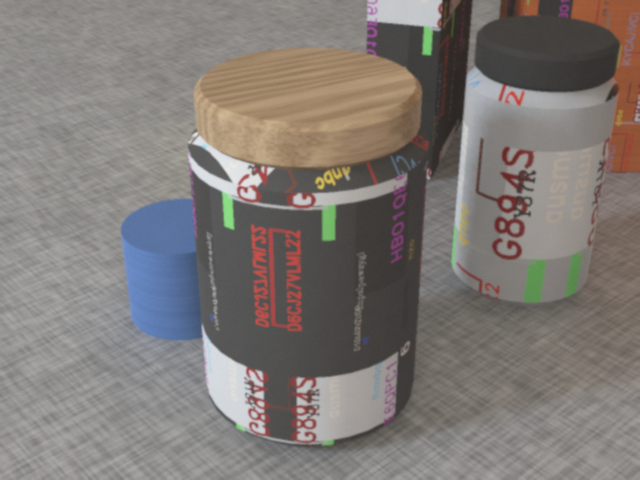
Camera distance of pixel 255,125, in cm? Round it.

26

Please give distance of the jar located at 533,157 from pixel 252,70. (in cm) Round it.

12

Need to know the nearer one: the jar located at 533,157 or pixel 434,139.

jar located at 533,157

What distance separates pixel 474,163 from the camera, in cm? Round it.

38

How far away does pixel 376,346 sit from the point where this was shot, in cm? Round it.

30

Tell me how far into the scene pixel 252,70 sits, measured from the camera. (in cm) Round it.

30

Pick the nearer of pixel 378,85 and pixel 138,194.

pixel 378,85

